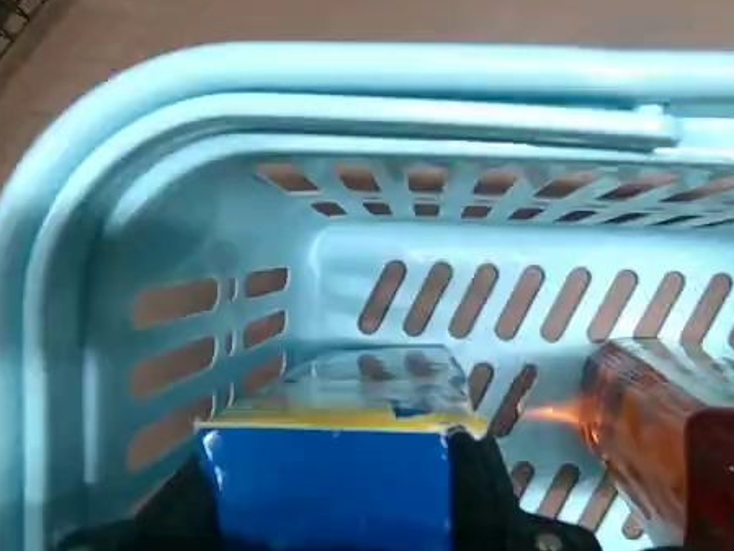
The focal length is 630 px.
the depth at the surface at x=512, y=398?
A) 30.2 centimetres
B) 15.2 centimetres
A)

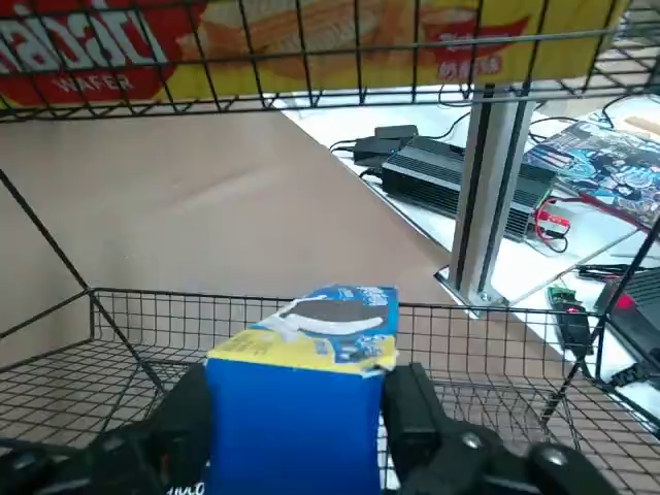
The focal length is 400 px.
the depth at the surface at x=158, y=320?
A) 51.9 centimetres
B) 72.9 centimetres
A)

